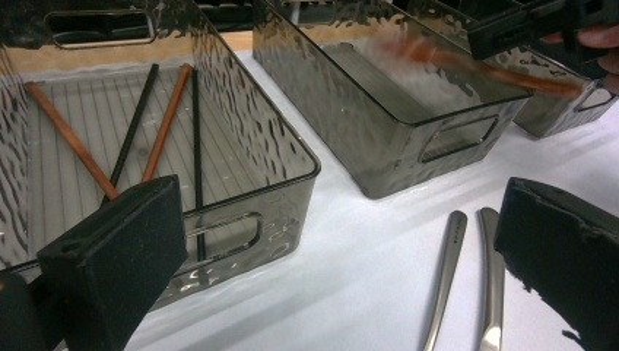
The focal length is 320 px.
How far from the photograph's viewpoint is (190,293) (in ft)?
0.590

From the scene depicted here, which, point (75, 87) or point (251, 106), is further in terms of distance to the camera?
point (75, 87)

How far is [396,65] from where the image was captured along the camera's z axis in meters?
0.388

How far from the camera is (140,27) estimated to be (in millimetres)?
308

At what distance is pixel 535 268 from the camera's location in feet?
0.252

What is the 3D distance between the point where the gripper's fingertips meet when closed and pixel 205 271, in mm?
97

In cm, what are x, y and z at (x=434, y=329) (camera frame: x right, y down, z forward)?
(7.5, 9.2, 18.9)

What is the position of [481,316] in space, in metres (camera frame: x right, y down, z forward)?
(0.109, 0.089, 0.200)

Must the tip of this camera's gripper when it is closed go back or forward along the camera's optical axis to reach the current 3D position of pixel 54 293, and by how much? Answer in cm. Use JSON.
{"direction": "back", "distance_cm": 6.0}

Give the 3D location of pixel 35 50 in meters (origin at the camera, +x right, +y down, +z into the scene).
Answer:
(-0.242, -0.111, 0.278)

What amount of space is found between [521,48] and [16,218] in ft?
1.513

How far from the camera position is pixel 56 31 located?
0.914ft

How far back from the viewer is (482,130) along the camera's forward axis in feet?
0.956

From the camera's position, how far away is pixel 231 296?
187 mm

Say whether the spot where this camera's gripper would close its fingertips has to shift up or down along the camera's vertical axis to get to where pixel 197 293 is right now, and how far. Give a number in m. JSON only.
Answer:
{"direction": "down", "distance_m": 0.061}

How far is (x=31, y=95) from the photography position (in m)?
0.277

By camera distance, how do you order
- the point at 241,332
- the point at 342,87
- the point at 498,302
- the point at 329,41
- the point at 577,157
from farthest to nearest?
the point at 329,41 → the point at 577,157 → the point at 342,87 → the point at 498,302 → the point at 241,332

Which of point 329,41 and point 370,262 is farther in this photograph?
point 329,41

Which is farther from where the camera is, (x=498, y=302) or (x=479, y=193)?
(x=479, y=193)

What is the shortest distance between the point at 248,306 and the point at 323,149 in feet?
0.503

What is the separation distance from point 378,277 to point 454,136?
0.175 meters

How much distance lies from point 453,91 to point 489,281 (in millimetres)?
199

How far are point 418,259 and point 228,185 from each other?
0.493 ft

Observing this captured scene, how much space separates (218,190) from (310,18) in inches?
11.10

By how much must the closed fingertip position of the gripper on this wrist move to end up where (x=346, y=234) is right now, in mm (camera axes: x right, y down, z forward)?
(17, 35, 117)

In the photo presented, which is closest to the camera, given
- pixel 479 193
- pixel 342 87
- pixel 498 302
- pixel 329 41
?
pixel 498 302

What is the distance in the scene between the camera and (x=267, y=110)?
20.2 centimetres
